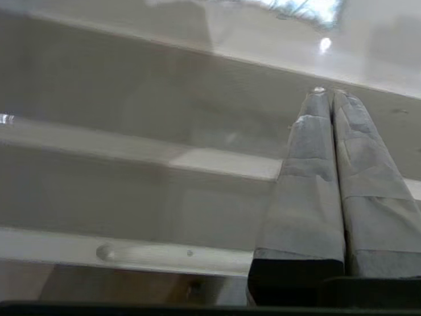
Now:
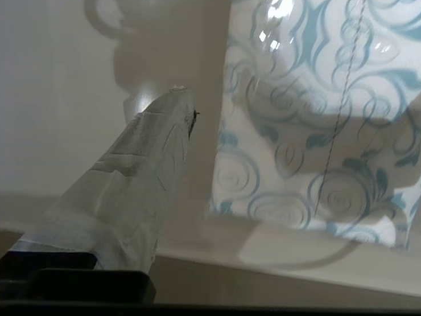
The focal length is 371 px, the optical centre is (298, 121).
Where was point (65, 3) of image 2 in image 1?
out of view
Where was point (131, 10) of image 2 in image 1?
out of view
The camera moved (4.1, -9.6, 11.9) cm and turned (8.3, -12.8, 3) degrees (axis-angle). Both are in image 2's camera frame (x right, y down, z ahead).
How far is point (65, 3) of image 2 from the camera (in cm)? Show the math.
In image 1: out of view, so can't triangulate
Depth by eye: about 20.1 cm
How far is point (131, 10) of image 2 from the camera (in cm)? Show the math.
In image 1: out of view, so can't triangulate
Depth by eye: about 20.1 cm
